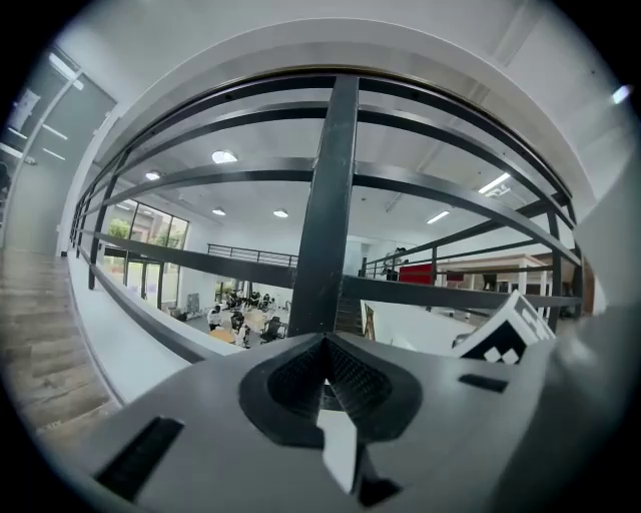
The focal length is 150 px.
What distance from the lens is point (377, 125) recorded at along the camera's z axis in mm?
2655
